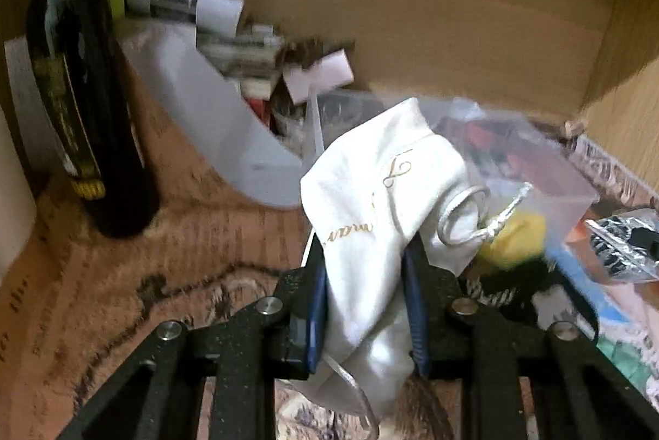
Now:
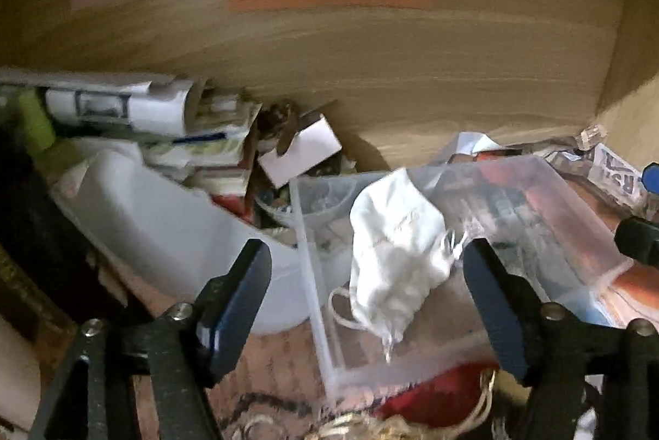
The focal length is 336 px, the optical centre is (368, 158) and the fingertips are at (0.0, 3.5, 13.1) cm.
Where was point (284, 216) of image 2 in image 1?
[295, 128]
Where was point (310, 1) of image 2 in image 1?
out of view
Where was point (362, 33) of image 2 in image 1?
out of view
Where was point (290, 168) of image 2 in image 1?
[309, 88]
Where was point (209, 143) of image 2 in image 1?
[249, 47]
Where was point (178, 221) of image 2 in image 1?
[211, 102]
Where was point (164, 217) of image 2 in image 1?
[200, 95]
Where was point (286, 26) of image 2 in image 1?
out of view
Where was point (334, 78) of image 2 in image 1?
[356, 28]
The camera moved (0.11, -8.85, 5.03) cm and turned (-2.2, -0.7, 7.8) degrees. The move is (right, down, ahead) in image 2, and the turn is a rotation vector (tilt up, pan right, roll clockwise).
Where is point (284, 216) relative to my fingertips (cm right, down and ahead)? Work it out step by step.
In image 1: (295, 128)
Lens distortion: small
With the camera's turn undone = (295, 128) rotated by (2.2, 0.7, -7.8) degrees = (295, 125)
Disparity in y = 125 - 216 = -91 px
Pixels from centre = 125 - 158 = -33 px
Depth = (focal length * move down - pixels from centre * move ahead) / disparity = (336 * (-8.85) - (-33) * 5.03) / (-91) = (-2973.6 - (-165.99)) / (-91) = -2807.61 / (-91) = 30.9 cm
Right of the camera: about -8.0 cm
Down from the camera: about 5.4 cm
From the fingertips = (right, down, depth) - fingertips = (-8.0, 5.4, 30.9) - (0.0, 3.5, 13.1) = (-8.0, 1.9, 17.8) cm
Between the fingers? no
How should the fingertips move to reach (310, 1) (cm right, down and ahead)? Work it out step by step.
In image 1: out of view, so can't triangulate
Estimated depth: about 29.1 cm
Right of the camera: about -5.5 cm
Down from the camera: about -14.9 cm
From the fingertips = (right, down, depth) - fingertips = (-5.5, -14.9, 29.1) - (0.0, 3.5, 13.1) = (-5.5, -18.4, 16.0) cm
Between the fingers? no
